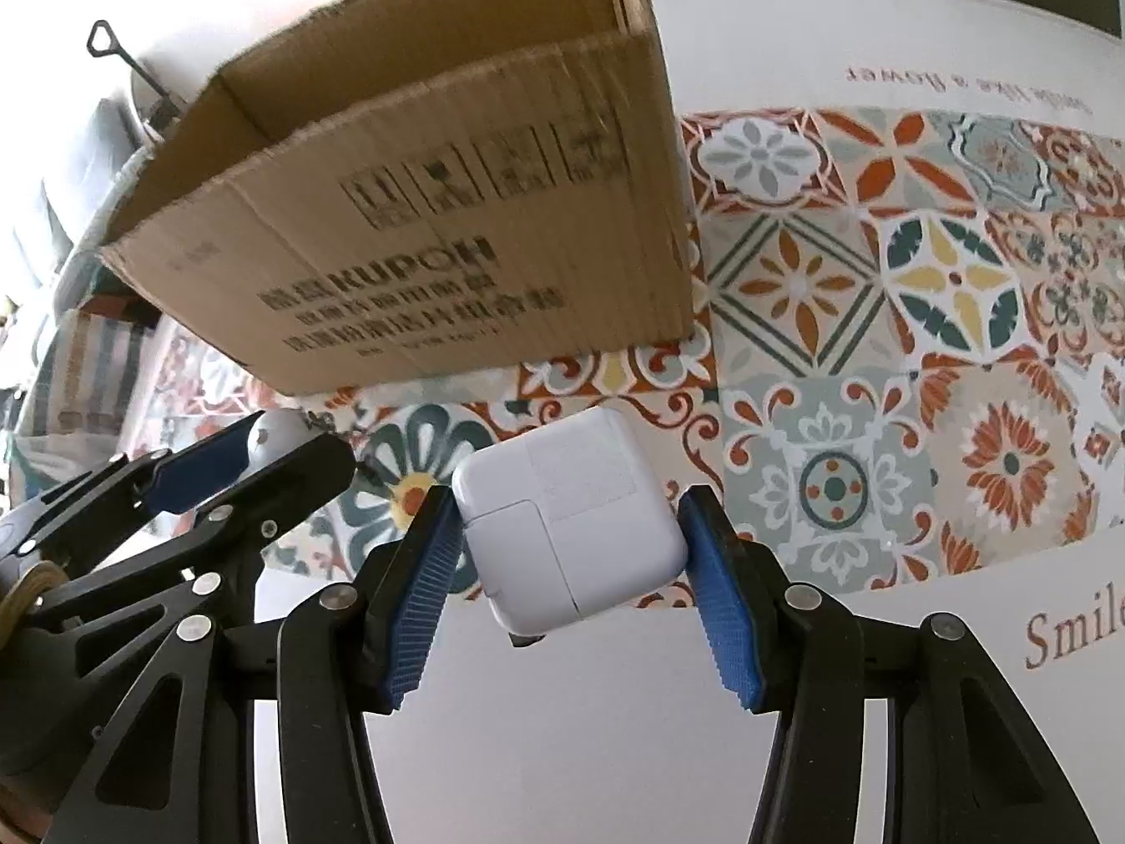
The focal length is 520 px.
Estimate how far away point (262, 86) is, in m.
0.224
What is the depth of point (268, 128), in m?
0.251
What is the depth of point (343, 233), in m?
0.151
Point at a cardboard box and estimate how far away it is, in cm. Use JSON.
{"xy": [434, 175], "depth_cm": 13.3}
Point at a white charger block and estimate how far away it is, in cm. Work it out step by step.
Location: (572, 529)
Edge pixels: (472, 557), (659, 484)
Size in the image = sqrt((659 - 472)^2 + (557 - 484)^2) = 201 px
Real size ≈ 4.1 cm
Distance = focal length * real size / size in the image = 520 * 4.1 / 201 = 10.6 cm
